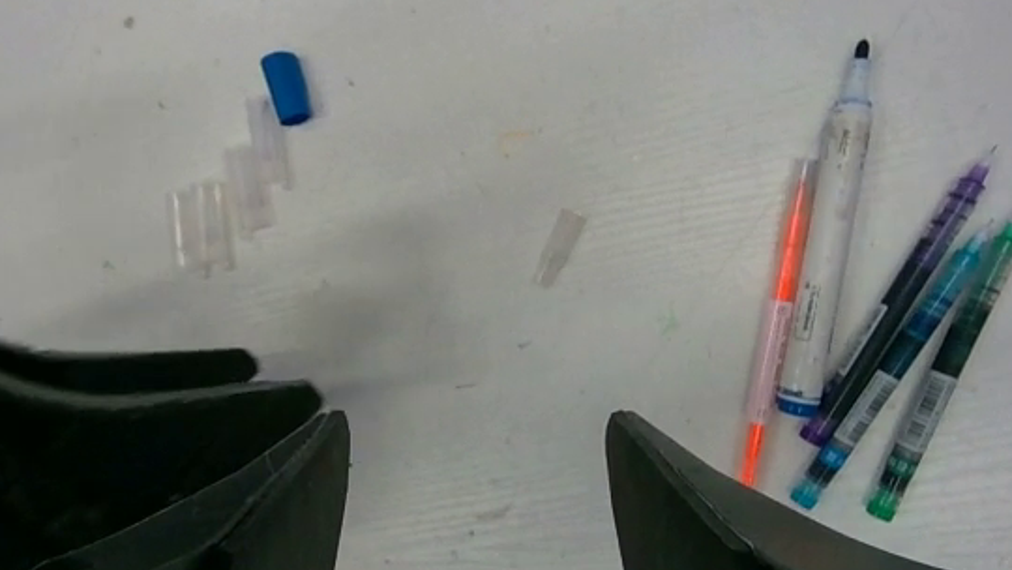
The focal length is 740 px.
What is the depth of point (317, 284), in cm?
34.7
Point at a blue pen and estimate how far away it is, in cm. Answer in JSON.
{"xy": [952, 280], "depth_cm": 25.8}
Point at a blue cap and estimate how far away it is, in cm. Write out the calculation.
Pixel: (283, 68)
Opposite edges: (277, 53), (299, 123)
Apparent span = √((299 - 277)² + (123 - 53)²) = 73 px
Actual span ≈ 3.3 cm
Depth = focal length · actual span / apparent span = 740 · 3.3 / 73 = 33.5 cm
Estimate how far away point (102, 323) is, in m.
0.390
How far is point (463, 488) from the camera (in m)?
0.330
